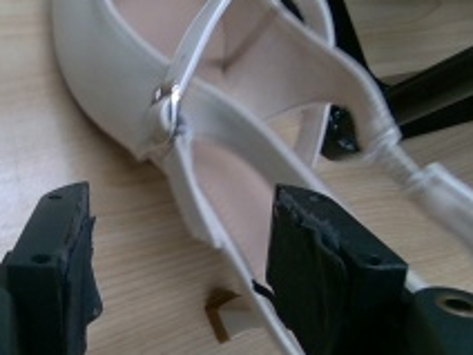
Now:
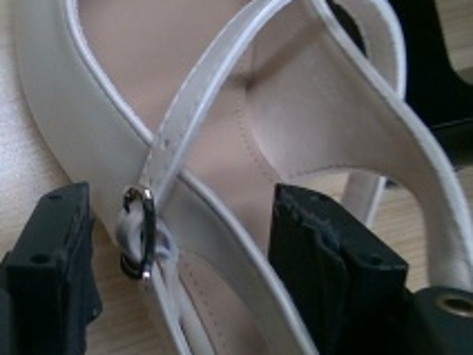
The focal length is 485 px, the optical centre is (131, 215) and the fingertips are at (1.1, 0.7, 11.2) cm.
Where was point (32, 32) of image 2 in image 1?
[69, 13]
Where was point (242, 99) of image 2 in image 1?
[219, 76]
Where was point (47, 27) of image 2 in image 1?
[83, 5]
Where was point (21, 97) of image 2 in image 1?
[56, 70]
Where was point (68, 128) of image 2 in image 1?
[97, 84]
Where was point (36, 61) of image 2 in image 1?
[72, 37]
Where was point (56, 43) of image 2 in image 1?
[91, 14]
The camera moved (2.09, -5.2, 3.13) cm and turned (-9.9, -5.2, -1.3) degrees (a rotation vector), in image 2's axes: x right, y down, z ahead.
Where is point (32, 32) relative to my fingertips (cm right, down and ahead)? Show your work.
In image 1: (69, 13)
Lens distortion: small
With the camera's turn undone = (69, 13) rotated by (9.9, 5.2, 1.3) degrees = (116, -93)
Disparity in y = -93 − 32 = -125 px
Pixels from centre = -93 − 215 = -308 px
Depth = (focal length × move down − pixels from centre × move ahead) ÷ disparity = (485 × (-5.2) − (-308) × 3.13) ÷ (-125) = (-2522 − (-964.04)) ÷ (-125) = -1557.96 ÷ (-125) = 12.5 cm
Right of the camera = (x − centre x) × depth ÷ focal length = (32 − 131) × 12.5 ÷ 485 = -2.6 cm
Down from the camera = (y − centre y) × depth ÷ focal length = (32 − 215) × 12.5 ÷ 485 = -4.7 cm
From the fingertips = (right, down, depth) − fingertips = (-2.6, -4.7, 12.5) − (1.1, 0.7, 11.2) = (-3.7, -5.4, 1.3) cm
Between the fingers? no
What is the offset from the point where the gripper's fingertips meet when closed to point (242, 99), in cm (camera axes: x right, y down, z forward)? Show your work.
In image 1: (219, 76)
Lens distortion: small
With the camera's turn undone = (219, 76) rotated by (9.9, 5.2, 1.3) degrees = (278, -22)
Disparity in y = -22 − 99 = -121 px
Pixels from centre = -22 − 215 = -237 px
Depth = (focal length × move down − pixels from centre × move ahead) ÷ disparity = (485 × (-5.2) − (-237) × 3.13) ÷ (-121) = (-2522 − (-741.81)) ÷ (-121) = -1780.19 ÷ (-121) = 14.7 cm
Right of the camera = (x − centre x) × depth ÷ focal length = (242 − 131) × 14.7 ÷ 485 = 3.4 cm
Down from the camera = (y − centre y) × depth ÷ focal length = (99 − 215) × 14.7 ÷ 485 = -3.5 cm
From the fingertips = (right, down, depth) − fingertips = (3.4, -3.5, 14.7) − (1.1, 0.7, 11.2) = (2.3, -4.2, 3.5) cm
Between the fingers? no
